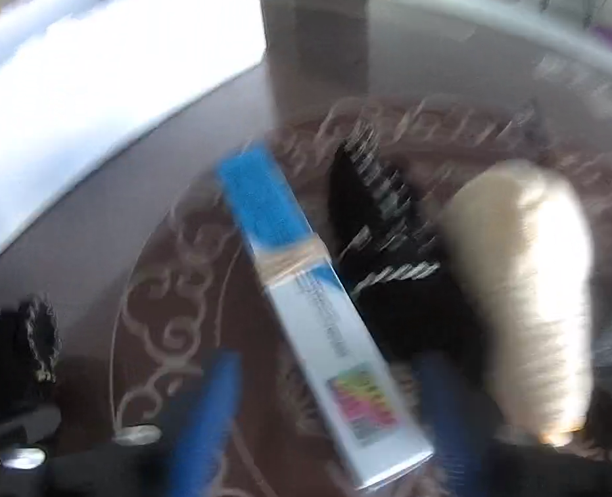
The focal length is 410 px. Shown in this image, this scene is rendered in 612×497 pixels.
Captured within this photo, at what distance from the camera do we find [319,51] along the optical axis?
0.353m

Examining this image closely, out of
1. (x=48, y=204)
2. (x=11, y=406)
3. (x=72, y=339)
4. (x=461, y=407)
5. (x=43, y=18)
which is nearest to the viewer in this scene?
(x=461, y=407)

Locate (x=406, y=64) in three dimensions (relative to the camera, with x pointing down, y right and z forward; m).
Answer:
(-0.164, 0.088, 0.326)

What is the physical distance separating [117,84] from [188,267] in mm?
144

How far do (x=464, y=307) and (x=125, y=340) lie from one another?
0.158 meters

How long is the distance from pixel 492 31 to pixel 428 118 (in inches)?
8.73

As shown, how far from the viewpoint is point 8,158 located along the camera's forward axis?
0.201 metres

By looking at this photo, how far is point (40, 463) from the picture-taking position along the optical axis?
6.3 cm

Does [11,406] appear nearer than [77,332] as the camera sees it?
Yes

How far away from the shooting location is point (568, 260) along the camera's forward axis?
128 millimetres

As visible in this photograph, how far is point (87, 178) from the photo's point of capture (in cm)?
27.0

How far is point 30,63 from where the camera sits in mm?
181

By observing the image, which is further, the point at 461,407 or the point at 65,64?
the point at 65,64

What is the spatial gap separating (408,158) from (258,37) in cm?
18.1

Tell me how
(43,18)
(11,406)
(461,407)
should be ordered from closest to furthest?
(461,407)
(11,406)
(43,18)

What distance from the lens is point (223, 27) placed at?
285 mm

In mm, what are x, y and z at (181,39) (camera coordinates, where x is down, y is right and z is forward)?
(-155, -93, 262)

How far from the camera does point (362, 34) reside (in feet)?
1.229

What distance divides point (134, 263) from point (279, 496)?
0.146 metres

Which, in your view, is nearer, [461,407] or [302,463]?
[461,407]

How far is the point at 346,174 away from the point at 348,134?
0.110 meters

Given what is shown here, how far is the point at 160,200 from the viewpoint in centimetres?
24.5

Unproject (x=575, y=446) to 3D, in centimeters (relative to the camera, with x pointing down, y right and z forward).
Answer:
(8.6, 11.6, 13.2)
